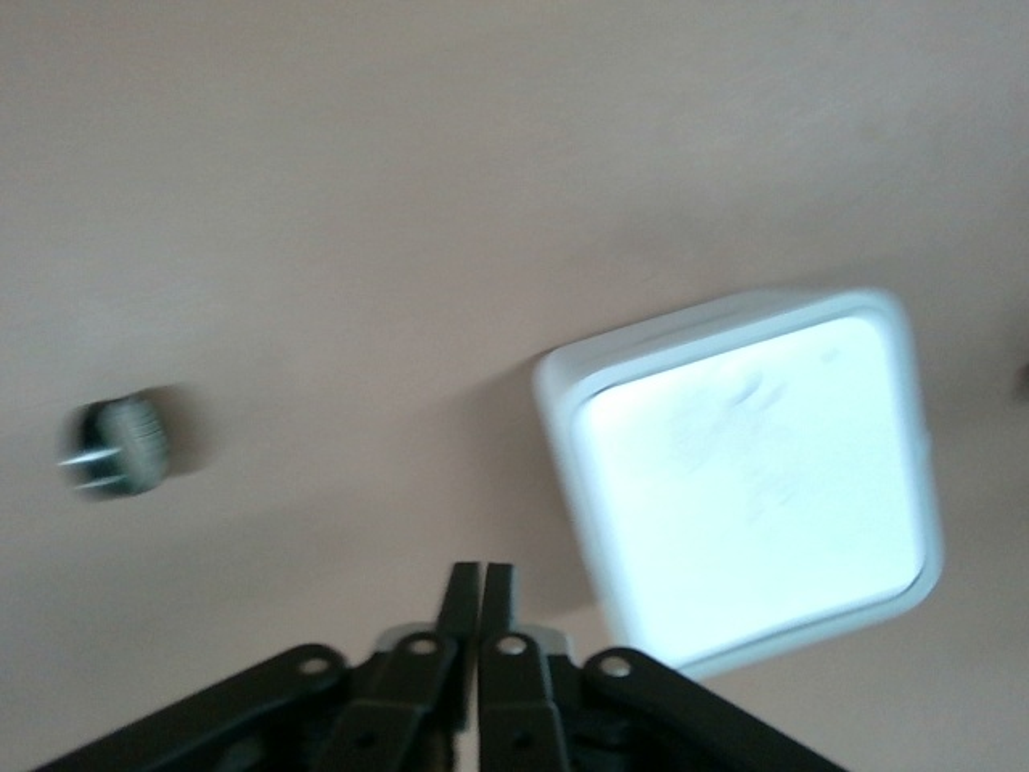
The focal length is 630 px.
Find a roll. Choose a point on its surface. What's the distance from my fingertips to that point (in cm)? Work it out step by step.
Where the fingertips would meet: pixel (480, 628), depth ≈ 16.4 cm
Roll: pixel (126, 447), depth ≈ 31.8 cm
Forward = object depth - fingertip depth = 31.8 - 16.4 = 15.4 cm
Right of the fingertips ≈ -19.2 cm
Down from the fingertips ≈ -3.4 cm
Total distance = √(forward² + right² + down²) = √(15.4² + (-19.2)² + (-3.4)²) = 24.8 cm
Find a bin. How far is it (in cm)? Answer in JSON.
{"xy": [745, 478], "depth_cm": 25.2}
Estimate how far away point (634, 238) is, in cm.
35.1
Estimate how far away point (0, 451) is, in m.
0.35
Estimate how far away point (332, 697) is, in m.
0.11
